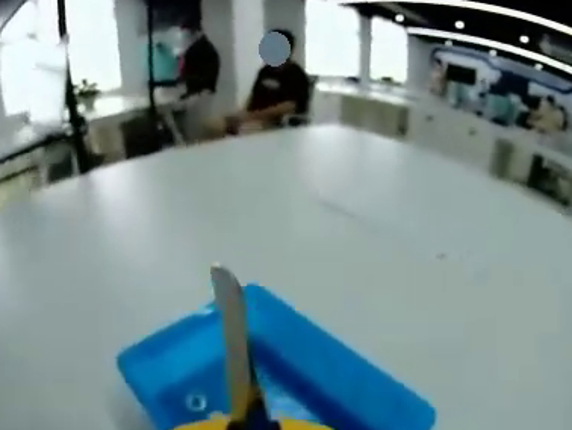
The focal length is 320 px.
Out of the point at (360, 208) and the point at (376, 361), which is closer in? The point at (376, 361)
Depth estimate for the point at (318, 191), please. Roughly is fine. 567 mm
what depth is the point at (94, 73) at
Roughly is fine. 3227 mm
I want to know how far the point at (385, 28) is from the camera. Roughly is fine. 5060 mm
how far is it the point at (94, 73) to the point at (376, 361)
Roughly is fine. 4294 mm
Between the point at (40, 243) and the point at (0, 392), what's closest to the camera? The point at (0, 392)
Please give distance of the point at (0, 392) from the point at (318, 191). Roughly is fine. 539 mm
